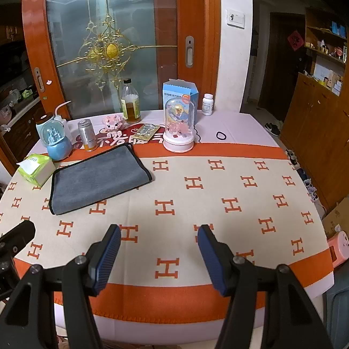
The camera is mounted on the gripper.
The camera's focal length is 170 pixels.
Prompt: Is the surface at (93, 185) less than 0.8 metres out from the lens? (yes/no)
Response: yes

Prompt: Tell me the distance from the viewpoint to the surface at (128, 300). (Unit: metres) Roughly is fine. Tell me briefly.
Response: In camera coordinates, the surface at (128, 300) has a depth of 0.24 metres.

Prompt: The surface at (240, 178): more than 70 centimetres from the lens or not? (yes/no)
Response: no

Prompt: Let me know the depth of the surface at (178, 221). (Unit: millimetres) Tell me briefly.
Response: From where the picture was taken, the surface at (178, 221) is about 371 millimetres away.

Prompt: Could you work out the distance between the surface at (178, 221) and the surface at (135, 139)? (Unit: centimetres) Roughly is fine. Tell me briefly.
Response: The surface at (178, 221) and the surface at (135, 139) sit about 36 centimetres from each other.

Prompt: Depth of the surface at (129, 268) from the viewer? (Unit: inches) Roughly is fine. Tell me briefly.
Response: The range from the camera to the surface at (129, 268) is 11 inches.

